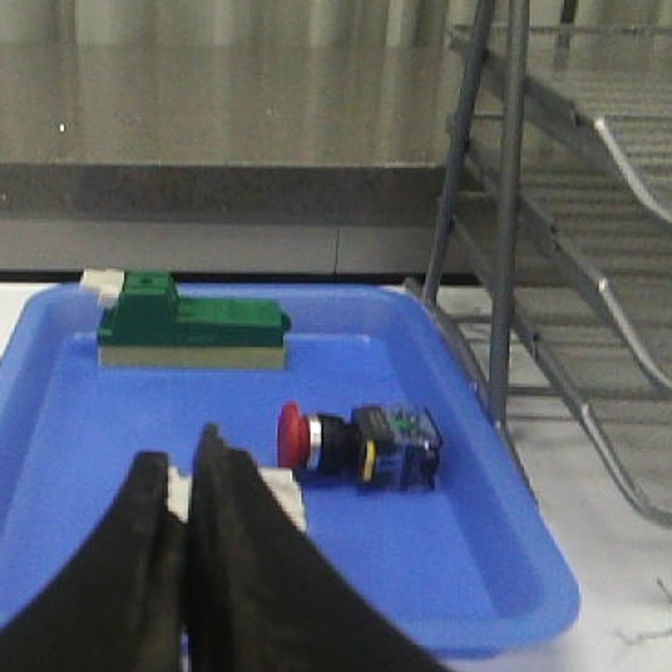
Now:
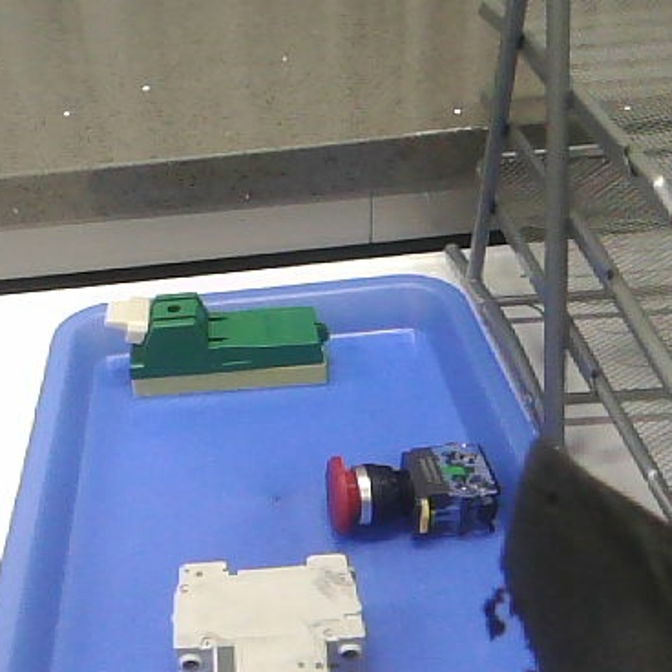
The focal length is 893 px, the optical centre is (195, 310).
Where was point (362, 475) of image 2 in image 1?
[314, 421]
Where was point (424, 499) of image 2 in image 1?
[371, 442]
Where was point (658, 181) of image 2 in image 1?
[599, 123]
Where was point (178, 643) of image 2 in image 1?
hidden
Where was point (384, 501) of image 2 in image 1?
[332, 446]
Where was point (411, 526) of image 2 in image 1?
[355, 476]
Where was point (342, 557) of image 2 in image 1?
[289, 473]
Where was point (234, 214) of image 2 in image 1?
[210, 226]
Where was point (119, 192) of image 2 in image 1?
[104, 192]
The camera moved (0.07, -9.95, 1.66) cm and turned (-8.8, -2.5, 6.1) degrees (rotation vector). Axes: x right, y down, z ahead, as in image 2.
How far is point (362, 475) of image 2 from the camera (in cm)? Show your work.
In image 1: (314, 421)
Lens distortion: small
Corrected for the turn = (314, 421) rotated by (8.8, 2.5, -6.1) degrees = (357, 268)
Disparity in y = 268 − 475 = -207 px
Pixels from centre = 268 − 310 = -42 px
Depth = (focal length × move down − pixels from centre × move ahead) / disparity = (893 × (-9.95) − (-42) × 1.66) / (-207) = (-8885.35 − (-69.72)) / (-207) = -8815.63 / (-207) = 42.6 cm
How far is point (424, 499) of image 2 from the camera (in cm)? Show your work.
In image 1: (371, 442)
Lens distortion: small
Corrected for the turn = (371, 442) rotated by (8.8, 2.5, -6.1) degrees = (416, 283)
Disparity in y = 283 − 499 = -216 px
Pixels from centre = 283 − 310 = -27 px
Depth = (focal length × move down − pixels from centre × move ahead) / disparity = (893 × (-9.95) − (-27) × 1.66) / (-216) = (-8885.35 − (-44.82)) / (-216) = -8840.53 / (-216) = 40.9 cm
